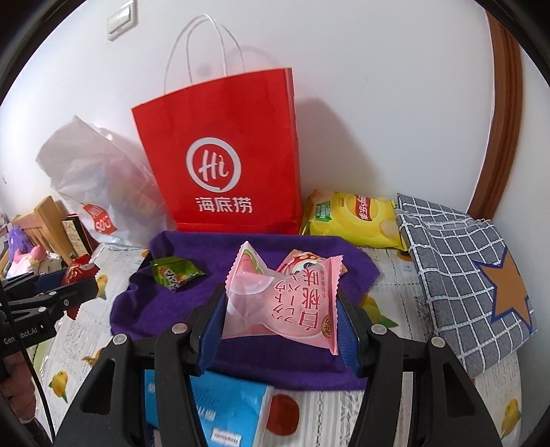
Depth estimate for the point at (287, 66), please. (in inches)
10.6 in
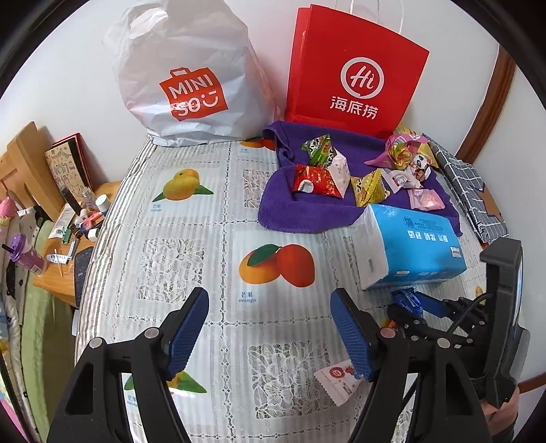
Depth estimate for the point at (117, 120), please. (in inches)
14.7 in
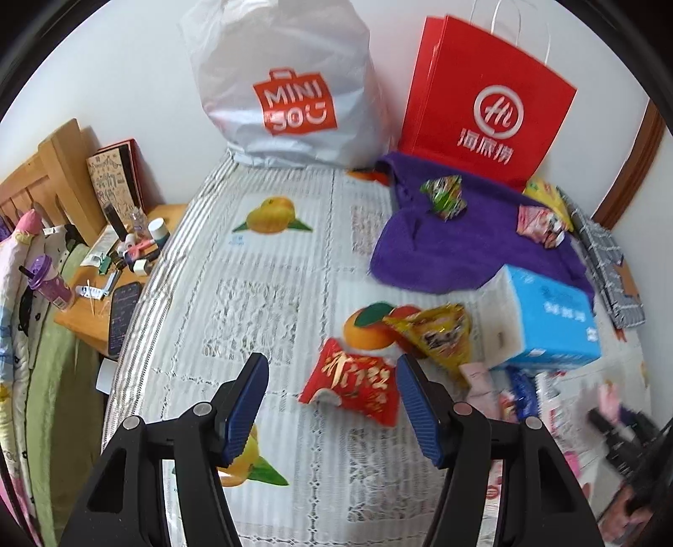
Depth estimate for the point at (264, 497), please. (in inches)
5.3 in
